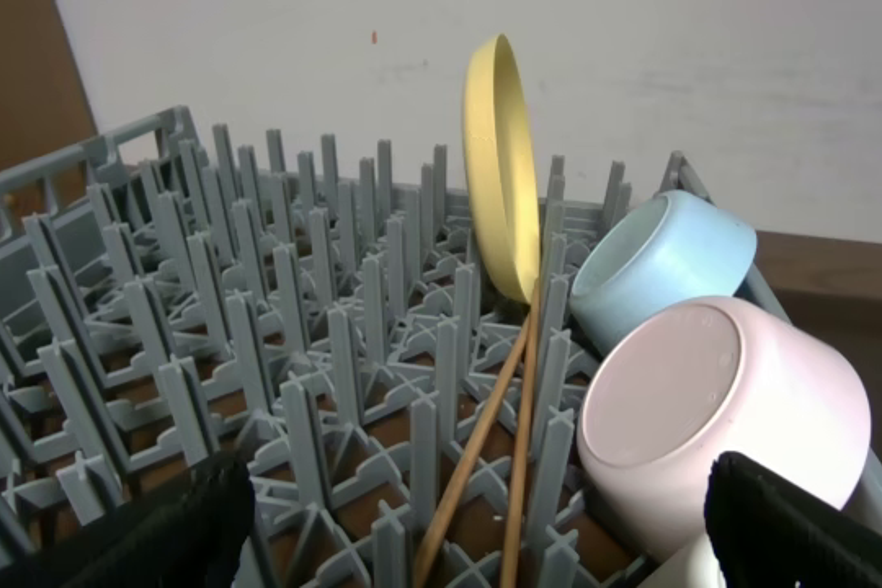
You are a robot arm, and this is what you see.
Prompt: tool tip to the yellow plate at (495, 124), in tool frame
I need it in mm. Say it as you would aloud.
Response: right by thirteen millimetres, up by twenty-eight millimetres and forward by two hundred thirty-four millimetres

